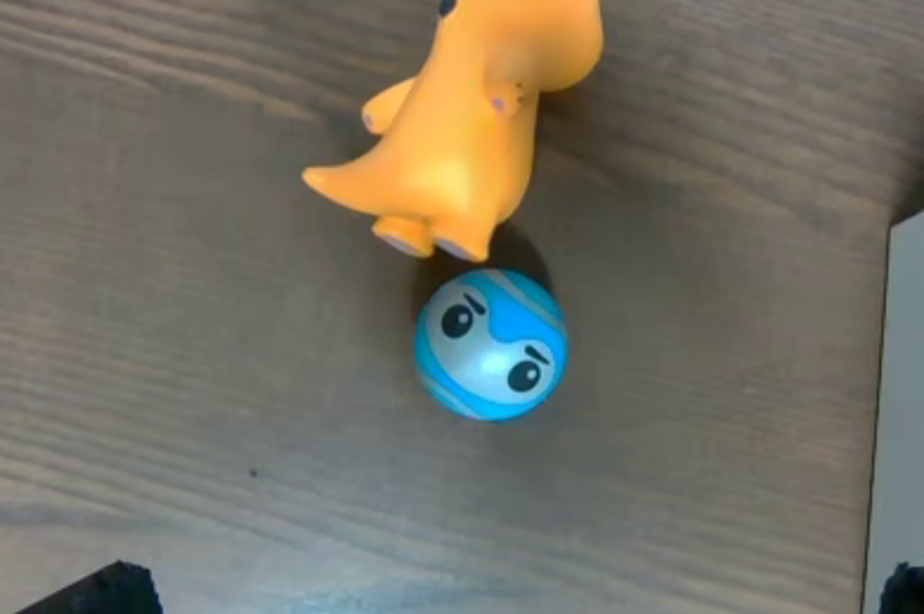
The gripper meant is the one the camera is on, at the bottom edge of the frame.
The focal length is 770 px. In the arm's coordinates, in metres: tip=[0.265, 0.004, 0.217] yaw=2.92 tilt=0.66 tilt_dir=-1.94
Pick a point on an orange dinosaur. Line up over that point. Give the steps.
Orange dinosaur: at (459, 102)
Going straight down, the gripper lands at: (447, 522)
Offset right in the image ≈ -0.001 m
Offset up in the image ≈ 0.154 m
Image right, in the arm's axes = (cos(yaw), sin(yaw)) = (cos(2.92), sin(2.92)) = (-0.976, 0.220)
Image up, in the arm's axes = (-sin(yaw), cos(yaw)) = (-0.220, -0.976)
Move = offset right × image right + offset up × image up = -0.001 × (-0.976, 0.220) + 0.154 × (-0.220, -0.976) = (-0.033, -0.151) m
Goal = tip + move = (0.265, 0.004) + (-0.033, -0.151) = (0.232, -0.147) m
Length of the move = √((-0.033)² + (-0.151)²) = 0.155 m
Lined up before the move (within 0.02 m)? 0.155 ≥ 0.02, so no
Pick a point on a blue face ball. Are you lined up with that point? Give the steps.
Blue face ball: at (495, 348)
Going straight down, the gripper lands at: (447, 522)
Offset right in the image ≈ 0.014 m
Offset up in the image ≈ 0.063 m
Image right, in the arm's axes = (cos(yaw), sin(yaw)) = (cos(2.92), sin(2.92)) = (-0.976, 0.220)
Image up, in the arm's axes = (-sin(yaw), cos(yaw)) = (-0.220, -0.976)
Move = offset right × image right + offset up × image up = 0.014 × (-0.976, 0.220) + 0.063 × (-0.220, -0.976) = (-0.028, -0.058) m
Goal = tip + move = (0.265, 0.004) + (-0.028, -0.058) = (0.237, -0.054) m
Length of the move = √((-0.028)² + (-0.058)²) = 0.064 m
Lined up (within 0.02 m)? 0.064 ≥ 0.02, so no
